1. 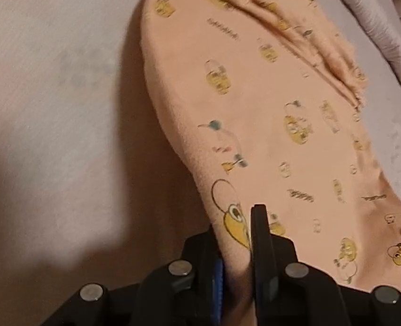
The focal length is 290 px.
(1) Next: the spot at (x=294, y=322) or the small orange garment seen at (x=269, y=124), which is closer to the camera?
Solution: spot at (x=294, y=322)
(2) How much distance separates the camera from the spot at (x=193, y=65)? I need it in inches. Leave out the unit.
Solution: 7.5
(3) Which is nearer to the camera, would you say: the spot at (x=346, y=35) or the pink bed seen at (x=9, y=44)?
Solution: pink bed seen at (x=9, y=44)
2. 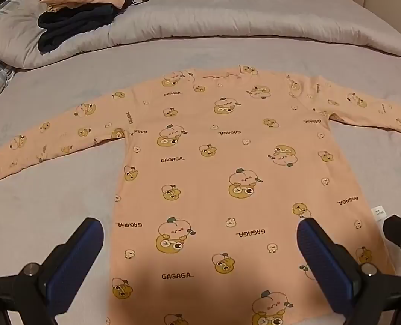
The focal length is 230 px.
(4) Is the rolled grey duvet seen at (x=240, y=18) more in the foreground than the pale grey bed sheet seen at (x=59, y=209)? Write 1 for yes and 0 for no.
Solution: 0
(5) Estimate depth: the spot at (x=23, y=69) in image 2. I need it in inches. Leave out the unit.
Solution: 22.2
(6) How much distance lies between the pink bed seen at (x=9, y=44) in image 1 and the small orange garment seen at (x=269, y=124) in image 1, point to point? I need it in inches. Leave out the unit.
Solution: 7.6
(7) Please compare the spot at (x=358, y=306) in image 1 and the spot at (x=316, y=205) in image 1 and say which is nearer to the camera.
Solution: spot at (x=358, y=306) in image 1
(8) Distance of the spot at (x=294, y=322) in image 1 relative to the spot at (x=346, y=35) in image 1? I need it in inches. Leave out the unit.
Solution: 23.0
